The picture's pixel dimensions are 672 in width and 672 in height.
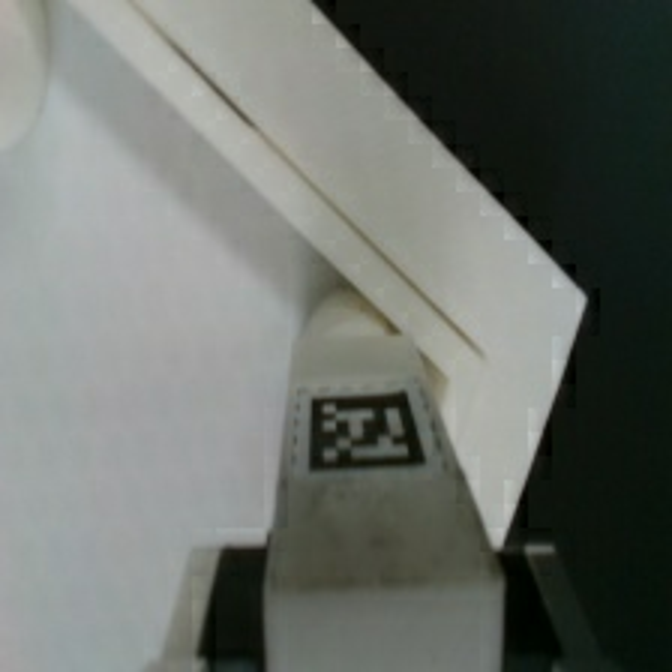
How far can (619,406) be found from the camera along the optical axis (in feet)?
0.528

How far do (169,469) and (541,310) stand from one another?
11.4cm

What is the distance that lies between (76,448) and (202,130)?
2.99 inches

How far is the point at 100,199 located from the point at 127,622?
0.254ft

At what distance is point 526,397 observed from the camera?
0.422ft

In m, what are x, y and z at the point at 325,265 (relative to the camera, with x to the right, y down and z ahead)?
(-0.005, -0.011, 0.147)

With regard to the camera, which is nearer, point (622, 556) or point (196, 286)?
point (196, 286)

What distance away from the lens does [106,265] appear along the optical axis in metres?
0.142

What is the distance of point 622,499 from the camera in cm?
16.5

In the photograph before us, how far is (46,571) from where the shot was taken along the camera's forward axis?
6.00 inches

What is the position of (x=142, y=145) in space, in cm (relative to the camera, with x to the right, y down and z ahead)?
(-5.8, -3.0, 13.9)

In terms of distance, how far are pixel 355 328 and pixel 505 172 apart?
5.8cm

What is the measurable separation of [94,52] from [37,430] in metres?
0.067

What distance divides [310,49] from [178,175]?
0.164 ft

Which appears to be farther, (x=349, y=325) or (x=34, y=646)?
(x=34, y=646)

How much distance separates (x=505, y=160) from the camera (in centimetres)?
14.9

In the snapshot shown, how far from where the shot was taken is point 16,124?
12.9 centimetres

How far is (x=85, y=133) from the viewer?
0.137 metres

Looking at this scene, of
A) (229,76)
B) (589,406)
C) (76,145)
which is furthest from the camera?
(589,406)

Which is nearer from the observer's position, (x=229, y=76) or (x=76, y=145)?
(x=229, y=76)

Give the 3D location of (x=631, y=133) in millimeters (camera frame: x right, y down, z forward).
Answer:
(92, -35, 150)

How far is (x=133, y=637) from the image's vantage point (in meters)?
0.157

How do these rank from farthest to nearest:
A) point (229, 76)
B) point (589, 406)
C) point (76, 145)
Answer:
point (589, 406)
point (76, 145)
point (229, 76)
